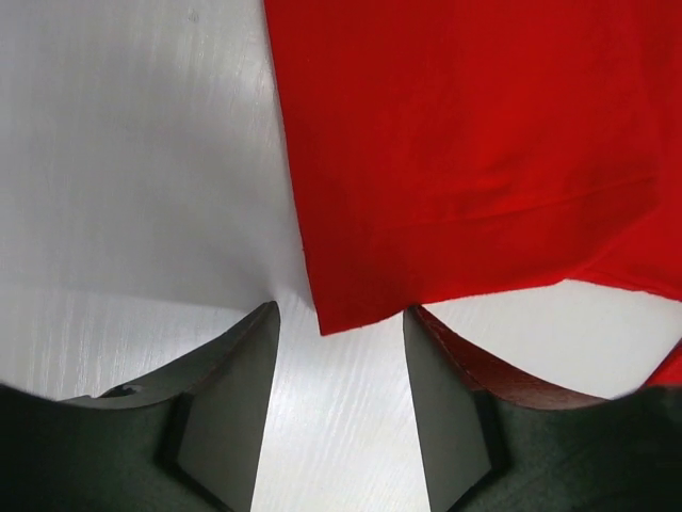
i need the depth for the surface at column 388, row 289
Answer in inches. In this image, the depth of the surface at column 388, row 289 is roughly 5.8 inches.
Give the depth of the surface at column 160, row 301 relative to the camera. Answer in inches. The estimated depth of the surface at column 160, row 301 from the camera is 5.3 inches.
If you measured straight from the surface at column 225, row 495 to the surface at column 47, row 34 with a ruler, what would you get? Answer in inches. Between the surface at column 225, row 495 and the surface at column 47, row 34, the distance is 4.4 inches.
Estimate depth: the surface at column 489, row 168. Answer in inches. The z-distance from the camera to the surface at column 489, row 168 is 5.5 inches.
